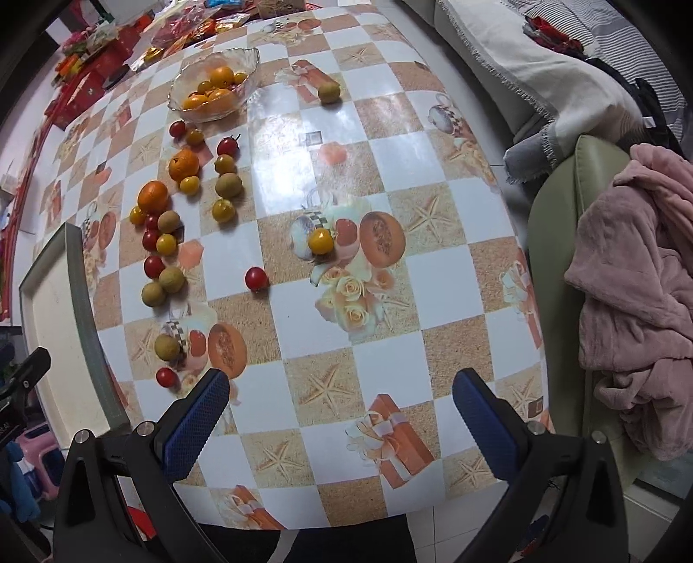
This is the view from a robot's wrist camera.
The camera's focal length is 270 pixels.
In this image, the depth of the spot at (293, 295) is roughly 23.2 centimetres.
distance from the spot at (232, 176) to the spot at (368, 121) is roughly 15.7 centimetres
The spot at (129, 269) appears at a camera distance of 23.7 centimetres.
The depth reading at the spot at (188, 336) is 23.0 centimetres.
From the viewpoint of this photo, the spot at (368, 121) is 24.7 centimetres away.
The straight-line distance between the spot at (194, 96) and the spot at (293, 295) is 27.7 centimetres.
